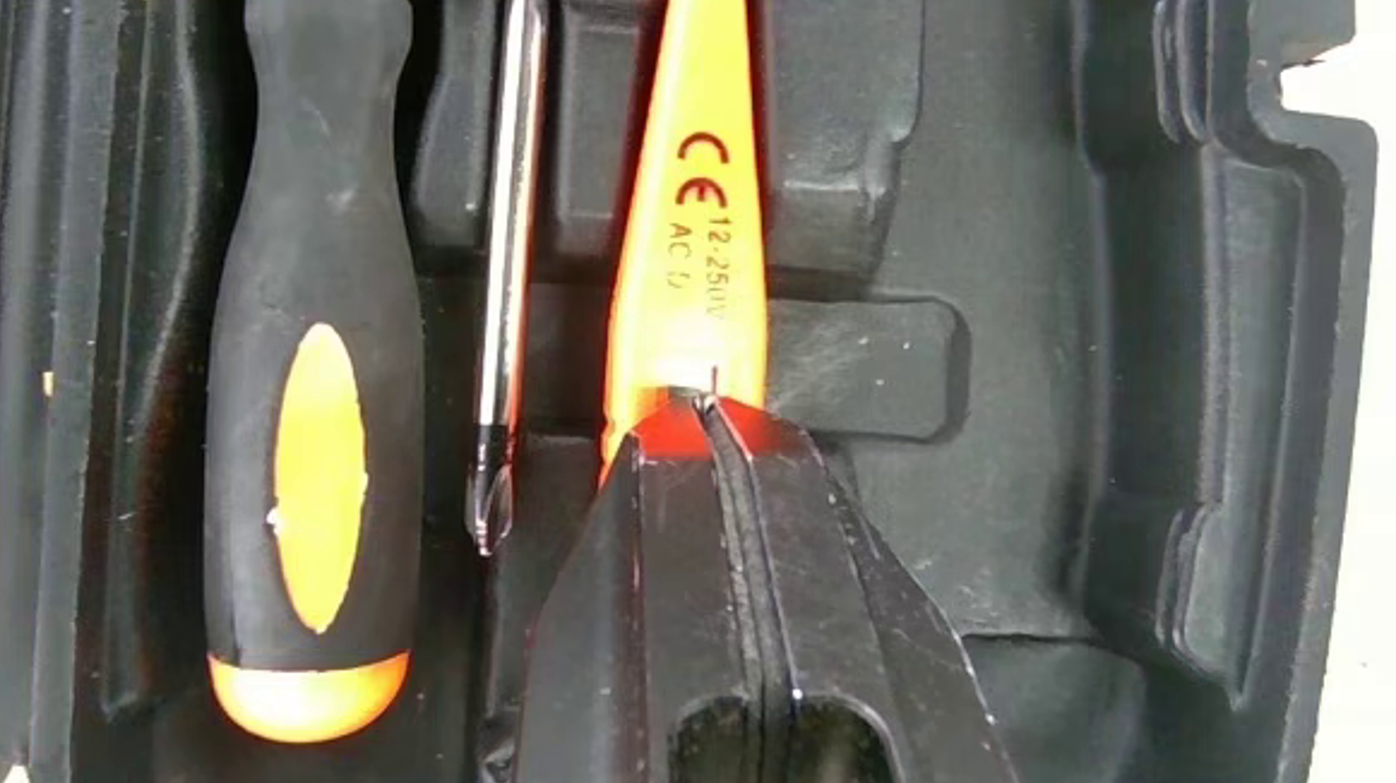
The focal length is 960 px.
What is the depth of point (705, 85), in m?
0.107
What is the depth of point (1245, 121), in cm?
11.2
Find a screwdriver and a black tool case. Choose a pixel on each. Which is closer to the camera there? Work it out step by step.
Screwdriver: pixel (315, 416), depth ≈ 9.5 cm
Black tool case: pixel (1068, 258), depth ≈ 12.5 cm
Comparison: 9.5 < 12.5
Answer: screwdriver
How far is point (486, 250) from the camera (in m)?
0.109
